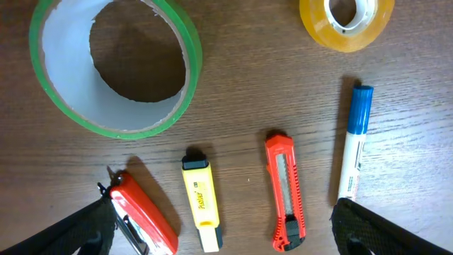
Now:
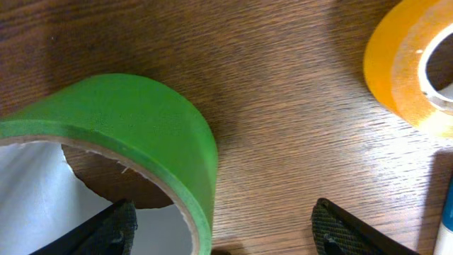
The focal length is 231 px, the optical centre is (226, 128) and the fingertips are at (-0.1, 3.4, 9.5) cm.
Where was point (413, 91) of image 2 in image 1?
[322, 16]
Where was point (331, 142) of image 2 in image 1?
[278, 58]
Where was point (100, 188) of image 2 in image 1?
[113, 85]
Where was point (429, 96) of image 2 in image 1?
[334, 25]
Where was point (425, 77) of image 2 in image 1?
[329, 9]
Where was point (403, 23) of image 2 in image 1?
out of view
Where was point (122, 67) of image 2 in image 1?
out of view
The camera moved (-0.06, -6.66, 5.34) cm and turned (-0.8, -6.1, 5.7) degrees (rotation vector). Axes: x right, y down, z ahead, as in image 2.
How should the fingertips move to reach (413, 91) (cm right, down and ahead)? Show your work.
Match in image 1: (322, 16)
Lens distortion: small
With the camera's turn undone = (322, 16) rotated by (0.8, 6.1, -5.7) degrees = (340, -5)
Parallax in y = -5 − 91 = -96 px
Pixels from centre = -5 − 128 = -133 px
Depth = (focal length × move down − pixels from centre × move ahead) ÷ parallax = (231 × (-6.66) − (-133) × 5.34) ÷ (-96) = (-1538.46 − (-710.22)) ÷ (-96) = -828.24 ÷ (-96) = 8.6 cm
Right of the camera = (x − centre x) × depth ÷ focal length = (413 − 226) × 8.6 ÷ 231 = 7.0 cm
Down from the camera = (y − centre y) × depth ÷ focal length = (91 − 128) × 8.6 ÷ 231 = -1.4 cm
Offset = (right, down, depth) − fingertips = (7.0, -1.4, 8.6) − (-0.1, 3.4, 9.5) = (7.1, -4.8, -0.9) cm
Between the fingers? no
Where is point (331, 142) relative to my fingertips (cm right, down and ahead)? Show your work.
Match in image 1: (278, 58)
Lens distortion: small
With the camera's turn undone = (278, 58) rotated by (0.8, 6.1, -5.7) degrees = (297, 46)
Parallax in y = 46 − 142 = -96 px
Pixels from centre = 46 − 128 = -82 px
Depth = (focal length × move down − pixels from centre × move ahead) ÷ parallax = (231 × (-6.66) − (-82) × 5.34) ÷ (-96) = (-1538.46 − (-437.88)) ÷ (-96) = -1100.58 ÷ (-96) = 11.5 cm
Right of the camera = (x − centre x) × depth ÷ focal length = (331 − 226) × 11.5 ÷ 231 = 5.2 cm
Down from the camera = (y − centre y) × depth ÷ focal length = (142 − 128) × 11.5 ÷ 231 = 0.7 cm
Offset = (right, down, depth) − fingertips = (5.2, 0.7, 11.5) − (-0.1, 3.4, 9.5) = (5.3, -2.7, 2.0) cm
Between the fingers? no
